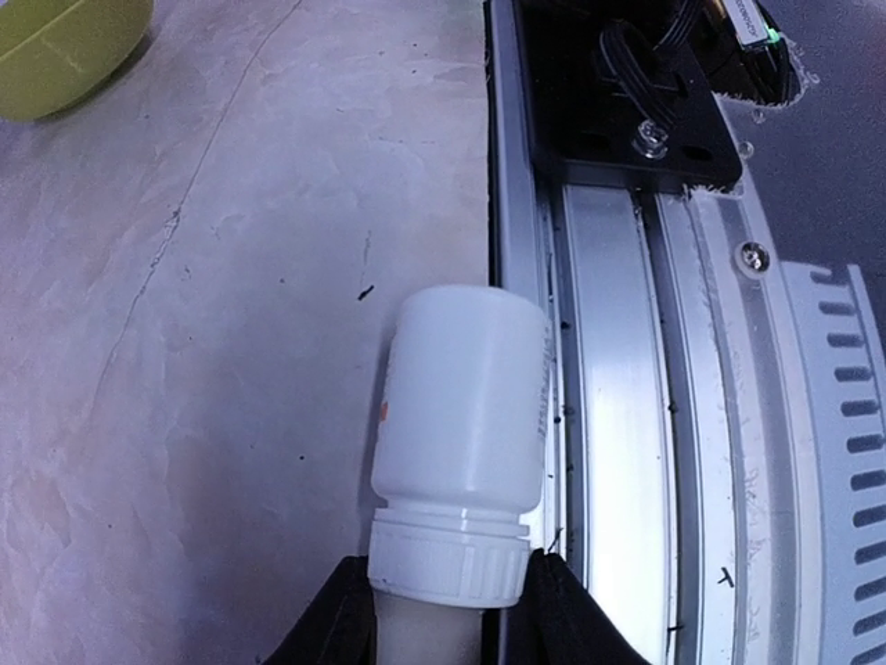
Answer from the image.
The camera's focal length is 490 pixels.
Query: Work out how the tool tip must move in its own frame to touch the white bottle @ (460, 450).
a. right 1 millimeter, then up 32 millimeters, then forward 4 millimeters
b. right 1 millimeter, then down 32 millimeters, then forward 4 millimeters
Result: a. right 1 millimeter, then up 32 millimeters, then forward 4 millimeters
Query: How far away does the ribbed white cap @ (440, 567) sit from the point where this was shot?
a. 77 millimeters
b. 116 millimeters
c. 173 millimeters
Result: a. 77 millimeters
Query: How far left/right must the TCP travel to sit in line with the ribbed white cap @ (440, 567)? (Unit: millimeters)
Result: left 2 millimeters
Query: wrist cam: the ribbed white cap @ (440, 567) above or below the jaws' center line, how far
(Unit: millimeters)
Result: up 17 millimeters
